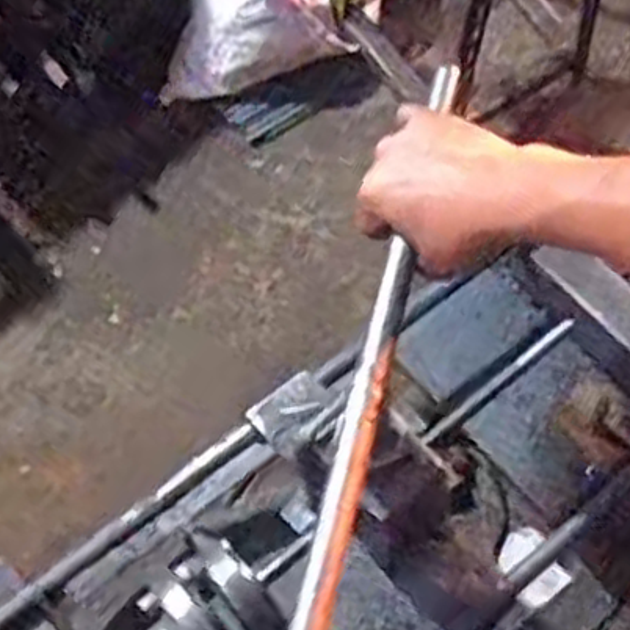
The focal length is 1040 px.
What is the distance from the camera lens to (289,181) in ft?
5.56

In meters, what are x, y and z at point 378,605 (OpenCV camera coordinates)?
(0.070, 0.316, 1.115)

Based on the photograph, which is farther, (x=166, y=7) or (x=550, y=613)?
(x=166, y=7)

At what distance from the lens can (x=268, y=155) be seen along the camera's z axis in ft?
5.56

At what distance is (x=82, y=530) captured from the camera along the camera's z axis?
1.50m

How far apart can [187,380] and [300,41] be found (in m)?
0.58

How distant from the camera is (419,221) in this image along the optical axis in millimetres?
578

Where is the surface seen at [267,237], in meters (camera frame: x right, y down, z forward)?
(-0.074, -0.124, 1.693)

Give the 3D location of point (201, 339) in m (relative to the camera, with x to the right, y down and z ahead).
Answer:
(-0.171, 0.038, 1.615)

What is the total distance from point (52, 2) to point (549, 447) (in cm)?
112.7

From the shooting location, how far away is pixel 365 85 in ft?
5.82

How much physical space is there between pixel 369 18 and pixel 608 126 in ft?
1.46

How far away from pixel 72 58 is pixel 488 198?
1.23 m

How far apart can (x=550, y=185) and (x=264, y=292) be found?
1.15 meters

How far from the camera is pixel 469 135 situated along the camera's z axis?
58.5 centimetres

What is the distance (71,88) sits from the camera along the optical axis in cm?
165.6

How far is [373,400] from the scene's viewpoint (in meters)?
0.55

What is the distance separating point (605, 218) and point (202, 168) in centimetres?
131.9

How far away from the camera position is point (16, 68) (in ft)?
5.27
